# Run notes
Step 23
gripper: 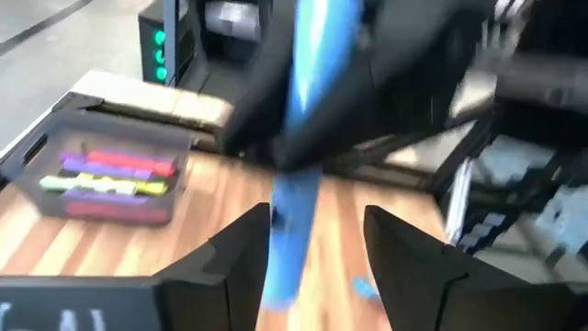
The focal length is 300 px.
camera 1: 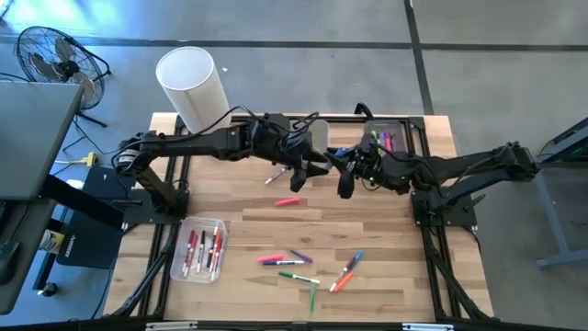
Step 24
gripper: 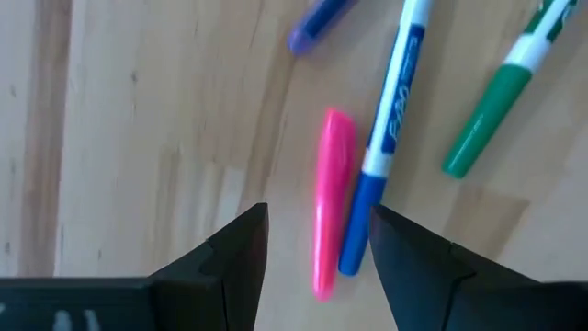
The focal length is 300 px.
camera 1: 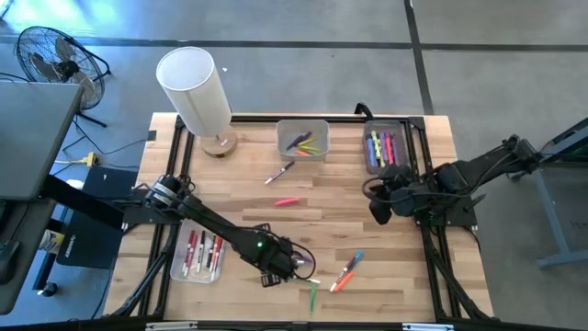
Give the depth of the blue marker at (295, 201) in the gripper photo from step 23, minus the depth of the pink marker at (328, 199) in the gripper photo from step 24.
-2.0 cm
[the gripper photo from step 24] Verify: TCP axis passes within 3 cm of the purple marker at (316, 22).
no
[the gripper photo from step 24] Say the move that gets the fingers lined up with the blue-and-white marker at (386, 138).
right: 2.5 cm, up: 2.6 cm
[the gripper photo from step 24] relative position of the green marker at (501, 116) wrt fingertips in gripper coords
right: 7.1 cm, up: 3.5 cm, forward: 2.0 cm
